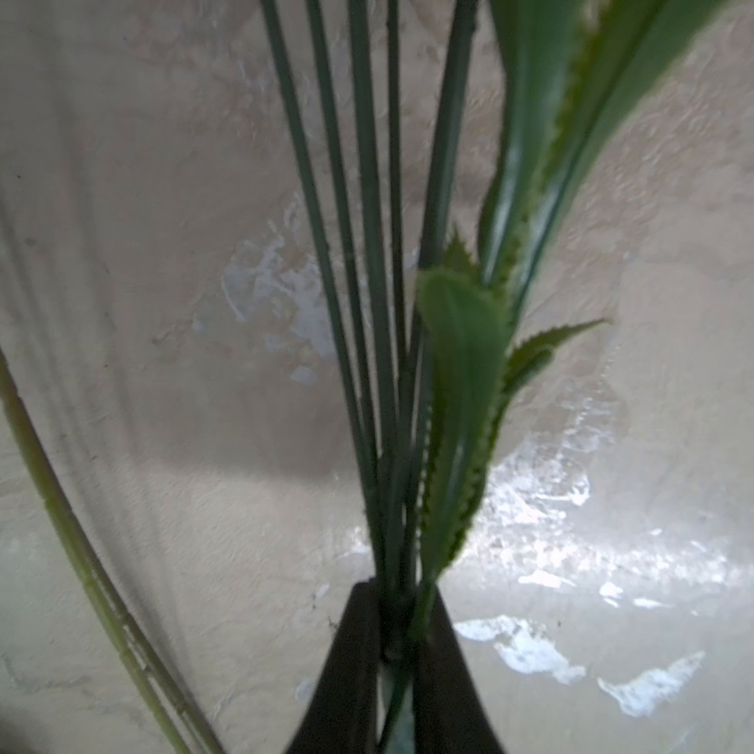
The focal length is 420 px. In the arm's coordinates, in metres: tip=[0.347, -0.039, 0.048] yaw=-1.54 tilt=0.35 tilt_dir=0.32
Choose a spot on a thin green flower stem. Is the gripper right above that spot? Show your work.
Thin green flower stem: at (314, 224)
Where the gripper would land: (401, 527)
Gap right in the picture ≈ -0.022 m
Gap up in the picture ≈ 0.083 m
Picture right, in the arm's axes = (cos(yaw), sin(yaw)) = (cos(-1.54), sin(-1.54)) = (0.031, -1.000)
Picture up, in the arm's axes = (-sin(yaw), cos(yaw)) = (1.000, 0.031)
Move = gap right × picture right + gap up × picture up = -0.022 × (0.031, -1.000) + 0.083 × (1.000, 0.031) = (0.082, 0.025) m
Target = tip + move = (0.347, -0.039) + (0.082, 0.025) = (0.429, -0.014) m
Distance to move = √(0.082² + 0.025²) = 0.086 m
Lined up (within 0.02 m)? 0.086 ≥ 0.02, so no
